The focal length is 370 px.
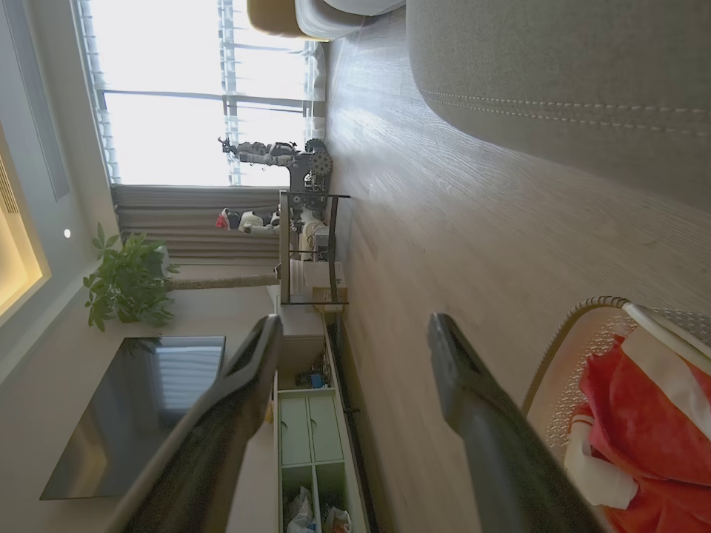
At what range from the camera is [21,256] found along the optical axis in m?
2.977

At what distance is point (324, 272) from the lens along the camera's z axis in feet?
8.701

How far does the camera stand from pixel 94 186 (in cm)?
364.3

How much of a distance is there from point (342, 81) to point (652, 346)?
2.803m

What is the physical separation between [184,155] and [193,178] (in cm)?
24.2

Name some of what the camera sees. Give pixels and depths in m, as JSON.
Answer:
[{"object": "TV", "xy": [138, 414], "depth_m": 2.223}, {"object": "potted plant", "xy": [127, 281], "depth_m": 3.353}]

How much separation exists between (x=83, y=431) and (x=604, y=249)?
2732mm

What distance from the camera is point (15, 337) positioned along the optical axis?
277.1 cm

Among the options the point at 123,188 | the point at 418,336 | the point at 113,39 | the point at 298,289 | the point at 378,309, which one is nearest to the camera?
the point at 418,336

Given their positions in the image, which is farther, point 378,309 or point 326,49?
point 326,49

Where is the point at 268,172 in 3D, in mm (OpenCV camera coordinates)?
(-911, -985, 3844)

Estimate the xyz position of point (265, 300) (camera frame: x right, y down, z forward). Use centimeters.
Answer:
(-81.2, 30.9, 331.6)

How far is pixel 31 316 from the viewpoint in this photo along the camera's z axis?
2.961 metres

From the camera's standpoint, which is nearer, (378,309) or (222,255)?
(378,309)

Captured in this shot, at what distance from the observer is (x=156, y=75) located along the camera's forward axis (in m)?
3.388

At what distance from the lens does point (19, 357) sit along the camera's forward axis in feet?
8.804

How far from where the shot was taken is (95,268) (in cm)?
380.1

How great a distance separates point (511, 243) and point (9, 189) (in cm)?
362.9
